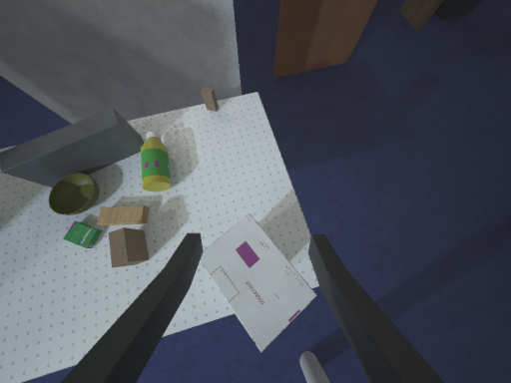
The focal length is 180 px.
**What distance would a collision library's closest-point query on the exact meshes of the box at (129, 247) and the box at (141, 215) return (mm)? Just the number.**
14

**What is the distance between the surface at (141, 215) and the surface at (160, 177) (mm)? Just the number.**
90

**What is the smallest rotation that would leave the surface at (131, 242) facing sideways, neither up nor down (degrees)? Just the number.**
1

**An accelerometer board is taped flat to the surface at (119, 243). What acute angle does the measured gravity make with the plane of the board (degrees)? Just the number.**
90

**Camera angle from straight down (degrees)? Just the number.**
18

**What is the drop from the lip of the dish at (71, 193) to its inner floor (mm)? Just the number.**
28

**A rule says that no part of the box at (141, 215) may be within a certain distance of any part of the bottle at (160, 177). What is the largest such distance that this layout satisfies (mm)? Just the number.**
33

